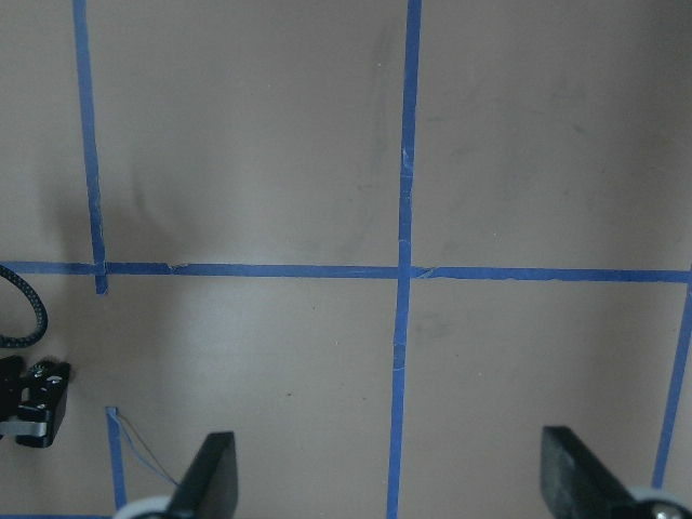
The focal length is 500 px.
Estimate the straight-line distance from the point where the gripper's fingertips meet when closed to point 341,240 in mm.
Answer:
252

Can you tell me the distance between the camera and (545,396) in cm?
43.0

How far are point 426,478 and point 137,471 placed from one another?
0.257 meters

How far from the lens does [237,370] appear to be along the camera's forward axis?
0.425 meters

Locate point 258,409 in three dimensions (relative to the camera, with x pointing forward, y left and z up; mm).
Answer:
(433, 77, -129)

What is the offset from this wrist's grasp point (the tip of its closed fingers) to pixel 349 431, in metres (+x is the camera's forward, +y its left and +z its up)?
(0.278, 0.010, -0.092)

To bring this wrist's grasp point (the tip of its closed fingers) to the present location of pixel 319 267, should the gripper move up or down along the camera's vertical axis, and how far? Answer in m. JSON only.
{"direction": "up", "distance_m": 0.051}

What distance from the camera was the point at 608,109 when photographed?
0.379 metres

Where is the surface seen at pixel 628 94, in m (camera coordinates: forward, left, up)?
(0.376, -0.211, 0.124)

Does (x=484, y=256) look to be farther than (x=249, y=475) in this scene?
No

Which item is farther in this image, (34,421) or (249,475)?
(249,475)

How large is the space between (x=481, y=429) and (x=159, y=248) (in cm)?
31.2

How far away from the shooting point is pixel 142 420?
43.6cm

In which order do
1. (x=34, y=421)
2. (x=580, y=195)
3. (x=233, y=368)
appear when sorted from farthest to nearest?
(x=233, y=368), (x=580, y=195), (x=34, y=421)

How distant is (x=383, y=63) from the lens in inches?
14.64

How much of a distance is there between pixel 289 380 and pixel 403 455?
0.122 meters

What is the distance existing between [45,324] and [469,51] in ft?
1.319

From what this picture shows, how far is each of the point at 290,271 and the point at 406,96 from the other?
16.3cm

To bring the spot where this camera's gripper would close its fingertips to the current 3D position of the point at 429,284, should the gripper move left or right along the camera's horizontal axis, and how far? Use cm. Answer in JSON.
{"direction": "right", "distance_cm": 5.4}

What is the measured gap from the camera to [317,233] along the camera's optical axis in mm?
400

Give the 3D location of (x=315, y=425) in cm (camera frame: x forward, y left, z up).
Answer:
(43.6, 2.9, -14.4)

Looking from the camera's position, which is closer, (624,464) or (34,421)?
(34,421)

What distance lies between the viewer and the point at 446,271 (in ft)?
1.333

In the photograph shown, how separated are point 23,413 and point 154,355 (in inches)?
3.96

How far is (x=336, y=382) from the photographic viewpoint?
42.8 cm

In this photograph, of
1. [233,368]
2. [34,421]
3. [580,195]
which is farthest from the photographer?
[233,368]

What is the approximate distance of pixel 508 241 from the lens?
40.1 centimetres
